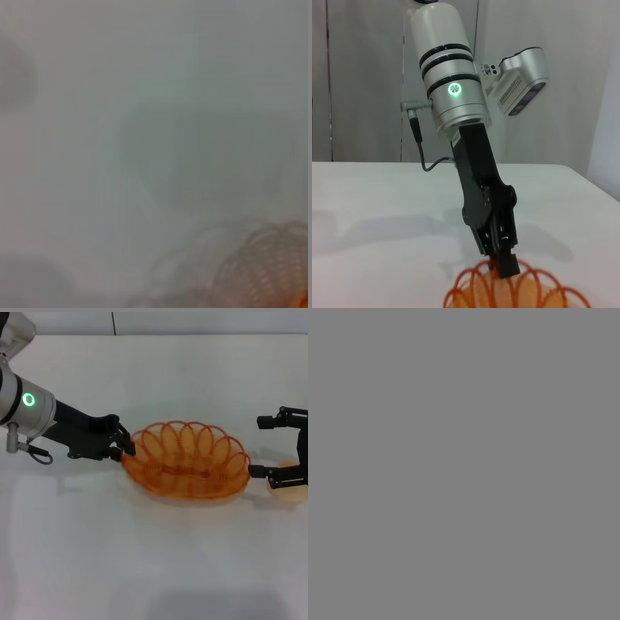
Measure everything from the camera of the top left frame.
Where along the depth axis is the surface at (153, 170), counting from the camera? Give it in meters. Looks like 0.199 meters.
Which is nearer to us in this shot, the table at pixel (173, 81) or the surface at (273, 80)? The table at pixel (173, 81) sits closer.
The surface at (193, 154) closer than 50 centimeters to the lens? Yes
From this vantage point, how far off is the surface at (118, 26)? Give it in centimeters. About 20.2 centimeters from the camera.
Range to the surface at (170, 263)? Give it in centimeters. About 19.6 centimeters from the camera.
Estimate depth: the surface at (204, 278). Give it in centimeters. It's roughly 20.5 centimeters from the lens.
